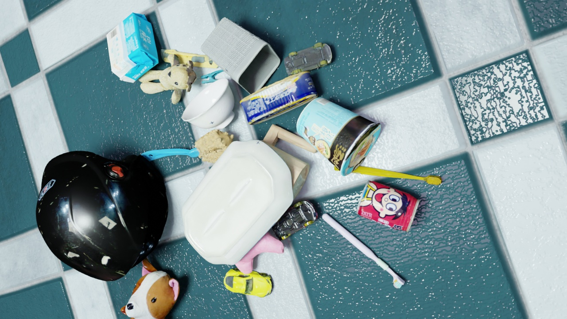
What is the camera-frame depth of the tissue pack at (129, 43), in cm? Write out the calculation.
Opposite edges: (133, 12), (133, 82)
True span across the view ~ 15.0 cm
Span in the image = 82 - 12 = 70 px
Focal length ~ 410 px
Depth = focal length * true span / span in the image = 410 * 15.0 / 70 = 87.9 cm
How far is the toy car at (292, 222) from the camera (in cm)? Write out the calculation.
Opposite edges: (272, 230), (313, 206)
True span across the view ~ 9.3 cm
Span in the image = sqrt((313 - 272)**2 + (230 - 206)**2) = 48 px
Depth = focal length * true span / span in the image = 410 * 9.3 / 48 = 79.4 cm
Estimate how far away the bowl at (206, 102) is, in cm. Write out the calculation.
Opposite edges: (182, 114), (234, 114)
True span across the view ~ 10.4 cm
Span in the image = 234 - 182 = 52 px
Depth = focal length * true span / span in the image = 410 * 10.4 / 52 = 82.0 cm
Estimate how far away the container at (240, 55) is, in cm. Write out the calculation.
Opposite edges: (212, 30), (269, 77)
True span across the view ~ 14.1 cm
Span in the image = sqrt((269 - 212)**2 + (77 - 30)**2) = 74 px
Depth = focal length * true span / span in the image = 410 * 14.1 / 74 = 78.1 cm
